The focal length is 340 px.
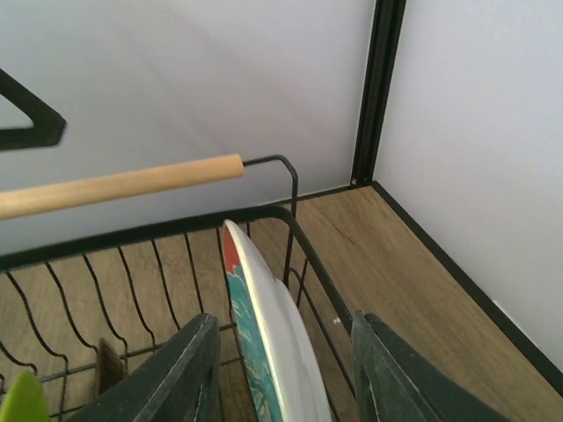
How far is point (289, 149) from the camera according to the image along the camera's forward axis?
56.8 centimetres

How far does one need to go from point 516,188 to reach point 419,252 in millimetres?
146

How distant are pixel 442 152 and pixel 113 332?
45.1cm

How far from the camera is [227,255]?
11.30 inches

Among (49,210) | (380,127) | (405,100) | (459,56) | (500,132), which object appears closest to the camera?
(49,210)

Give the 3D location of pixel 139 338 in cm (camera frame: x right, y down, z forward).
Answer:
(-15.1, 13.8, 36.7)

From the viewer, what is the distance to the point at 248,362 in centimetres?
31.5

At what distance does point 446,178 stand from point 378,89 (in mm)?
178

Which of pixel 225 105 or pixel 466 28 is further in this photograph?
pixel 225 105

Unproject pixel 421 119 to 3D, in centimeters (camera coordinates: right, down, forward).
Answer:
(19.7, -12.7, 47.3)

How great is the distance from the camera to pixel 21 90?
0.168 metres

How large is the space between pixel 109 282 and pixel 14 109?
237 mm

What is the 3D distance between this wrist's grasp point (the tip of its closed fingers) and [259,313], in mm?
48

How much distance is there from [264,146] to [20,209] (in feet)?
1.213

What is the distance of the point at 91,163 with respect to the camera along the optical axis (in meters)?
0.479

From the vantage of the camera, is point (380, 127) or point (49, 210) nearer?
point (49, 210)

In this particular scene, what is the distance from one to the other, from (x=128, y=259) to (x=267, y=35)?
0.350 m

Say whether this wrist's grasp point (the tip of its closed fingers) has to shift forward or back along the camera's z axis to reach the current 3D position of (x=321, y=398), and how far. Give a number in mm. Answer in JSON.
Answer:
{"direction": "forward", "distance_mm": 55}

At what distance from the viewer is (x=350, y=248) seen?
0.470 metres

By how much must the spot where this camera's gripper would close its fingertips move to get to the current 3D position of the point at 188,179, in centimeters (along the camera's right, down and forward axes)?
(-7.0, -5.8, 16.4)

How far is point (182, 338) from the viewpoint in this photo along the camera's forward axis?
0.076 metres

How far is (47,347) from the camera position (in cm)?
33.3

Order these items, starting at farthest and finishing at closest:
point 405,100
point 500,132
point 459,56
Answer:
1. point 405,100
2. point 459,56
3. point 500,132

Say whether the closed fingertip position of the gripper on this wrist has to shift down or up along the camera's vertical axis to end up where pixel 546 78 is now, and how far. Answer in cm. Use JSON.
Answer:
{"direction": "up", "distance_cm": 15.4}

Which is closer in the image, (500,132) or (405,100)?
(500,132)

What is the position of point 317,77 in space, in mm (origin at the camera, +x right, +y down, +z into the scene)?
(55, -198, 507)

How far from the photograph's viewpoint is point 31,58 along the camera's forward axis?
386 mm
